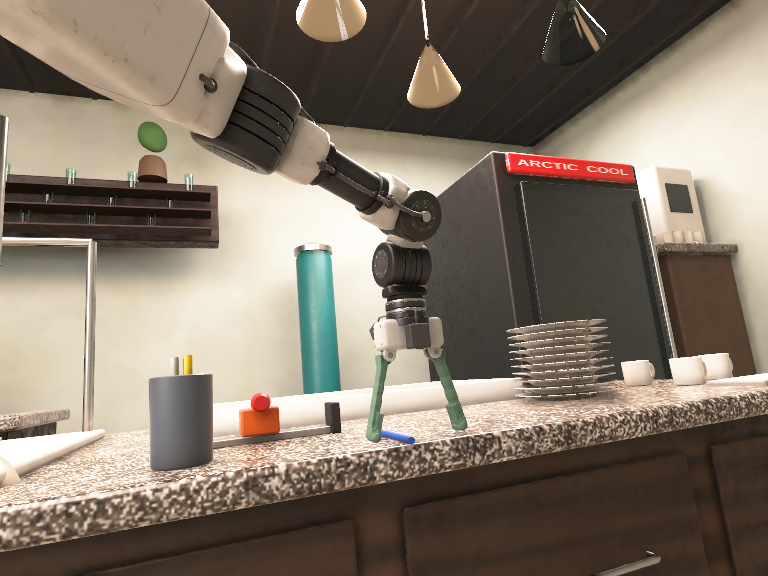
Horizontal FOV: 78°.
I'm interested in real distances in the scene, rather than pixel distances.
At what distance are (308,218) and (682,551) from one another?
131.83 inches

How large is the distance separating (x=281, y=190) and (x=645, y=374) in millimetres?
3055

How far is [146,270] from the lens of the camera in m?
3.333

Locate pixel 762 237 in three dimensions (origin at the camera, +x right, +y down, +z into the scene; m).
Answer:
(2.325, -0.310, 2.891)

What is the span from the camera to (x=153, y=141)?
3.045m

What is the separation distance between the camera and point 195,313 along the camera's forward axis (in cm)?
339.0

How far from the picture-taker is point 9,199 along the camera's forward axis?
276.2cm

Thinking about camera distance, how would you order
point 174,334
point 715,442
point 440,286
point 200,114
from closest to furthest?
point 200,114 → point 715,442 → point 440,286 → point 174,334

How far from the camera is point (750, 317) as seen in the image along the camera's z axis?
2.963 m

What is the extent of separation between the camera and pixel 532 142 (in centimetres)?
475.8

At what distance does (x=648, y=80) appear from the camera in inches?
141.79

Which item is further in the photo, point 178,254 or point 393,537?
point 178,254

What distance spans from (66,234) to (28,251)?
20.51 inches

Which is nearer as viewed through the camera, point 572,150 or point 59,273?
point 59,273

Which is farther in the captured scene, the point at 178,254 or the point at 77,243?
the point at 178,254

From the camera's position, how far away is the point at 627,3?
2981 millimetres

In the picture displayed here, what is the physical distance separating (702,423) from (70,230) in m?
3.139

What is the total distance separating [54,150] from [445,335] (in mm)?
2985

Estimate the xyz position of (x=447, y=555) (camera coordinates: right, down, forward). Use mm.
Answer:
(99, 417, 733)

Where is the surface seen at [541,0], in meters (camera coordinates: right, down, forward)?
(0.909, -1.660, 2.717)

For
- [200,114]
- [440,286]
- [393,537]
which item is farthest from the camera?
[440,286]

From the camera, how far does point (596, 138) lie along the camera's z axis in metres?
4.082

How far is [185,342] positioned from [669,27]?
154.30 inches
